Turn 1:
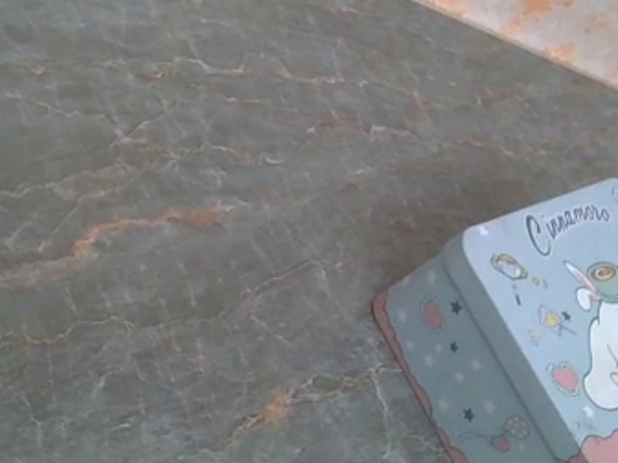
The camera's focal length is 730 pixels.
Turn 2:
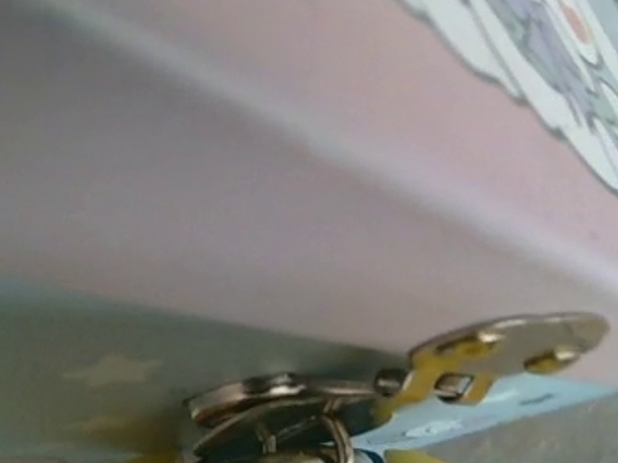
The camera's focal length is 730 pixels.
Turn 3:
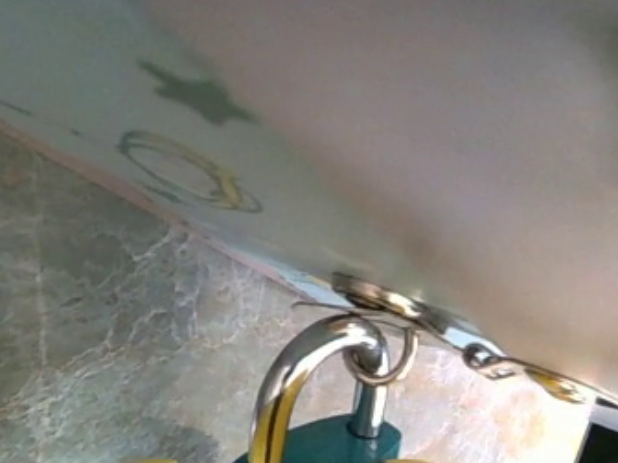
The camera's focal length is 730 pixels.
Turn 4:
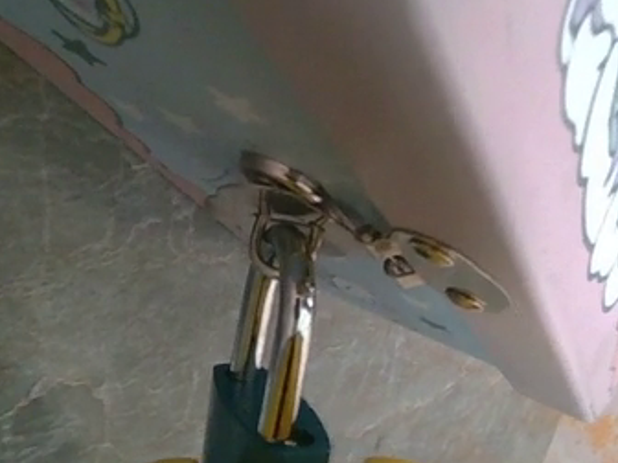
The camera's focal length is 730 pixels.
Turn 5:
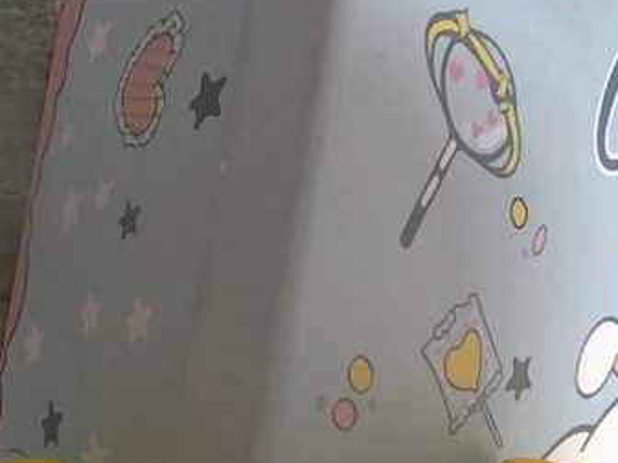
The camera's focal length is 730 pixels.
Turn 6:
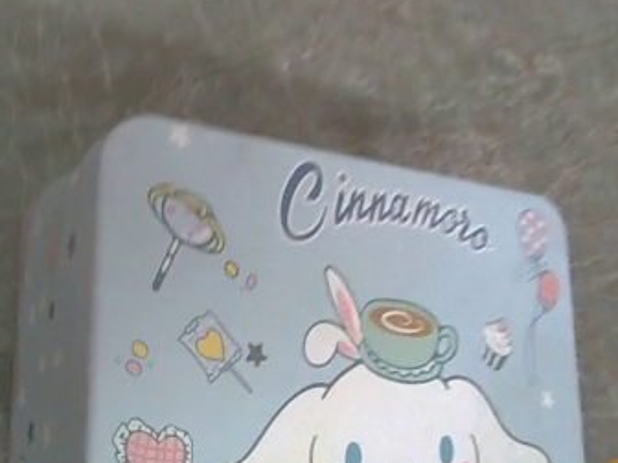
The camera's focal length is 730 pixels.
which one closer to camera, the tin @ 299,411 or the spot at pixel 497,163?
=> tin @ 299,411
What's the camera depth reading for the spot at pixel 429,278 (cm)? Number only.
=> 21.8
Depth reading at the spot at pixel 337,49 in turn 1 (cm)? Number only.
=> 49.0
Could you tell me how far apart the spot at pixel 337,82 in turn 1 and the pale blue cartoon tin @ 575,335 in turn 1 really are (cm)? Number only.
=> 22.2
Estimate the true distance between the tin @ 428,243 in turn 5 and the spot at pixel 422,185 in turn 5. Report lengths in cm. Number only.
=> 0.6
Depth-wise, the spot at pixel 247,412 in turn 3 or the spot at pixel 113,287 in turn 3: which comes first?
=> spot at pixel 113,287 in turn 3
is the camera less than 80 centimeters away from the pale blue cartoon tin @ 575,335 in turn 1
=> Yes
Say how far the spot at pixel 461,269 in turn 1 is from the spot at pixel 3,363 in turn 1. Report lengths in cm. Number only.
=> 20.0
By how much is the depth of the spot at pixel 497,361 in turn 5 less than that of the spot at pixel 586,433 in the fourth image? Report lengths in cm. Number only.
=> 54.7
